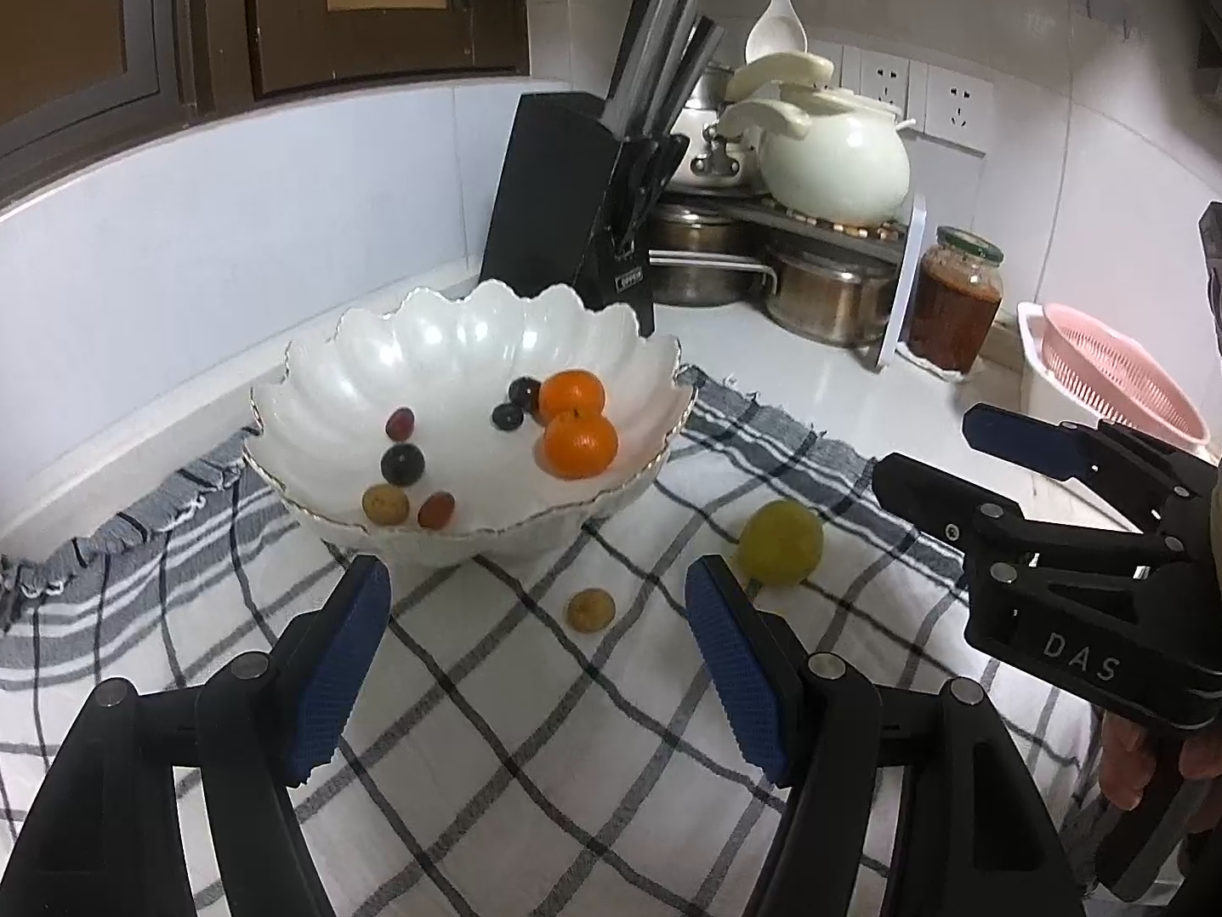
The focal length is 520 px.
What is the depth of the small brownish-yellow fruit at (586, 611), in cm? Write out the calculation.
Physical size ≈ 2.6 cm
Opposite edges: (564, 619), (614, 603)
Size in the image = sqrt((614 - 564)^2 + (619 - 603)^2) = 52 px
Distance from the camera = focal length * physical size / size in the image = 520 * 2.6 / 52 = 26.0 cm
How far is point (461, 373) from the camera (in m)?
0.426
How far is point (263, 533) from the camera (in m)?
0.302
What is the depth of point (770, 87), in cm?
38.5
